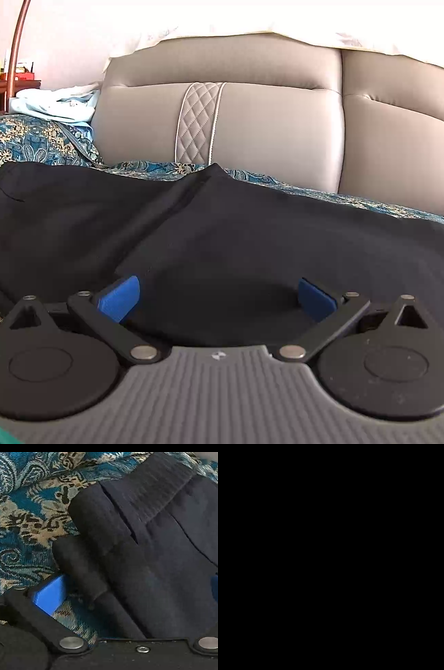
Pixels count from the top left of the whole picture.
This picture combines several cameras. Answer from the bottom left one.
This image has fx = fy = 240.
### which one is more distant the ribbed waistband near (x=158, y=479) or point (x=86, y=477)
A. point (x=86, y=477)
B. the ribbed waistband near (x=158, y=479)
A

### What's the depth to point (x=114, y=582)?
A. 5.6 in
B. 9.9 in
A

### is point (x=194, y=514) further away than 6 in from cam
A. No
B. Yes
B

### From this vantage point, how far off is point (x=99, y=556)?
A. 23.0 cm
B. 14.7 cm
B

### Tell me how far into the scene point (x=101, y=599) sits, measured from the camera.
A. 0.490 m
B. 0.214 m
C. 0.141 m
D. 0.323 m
C

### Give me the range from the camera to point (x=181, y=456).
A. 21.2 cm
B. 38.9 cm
B

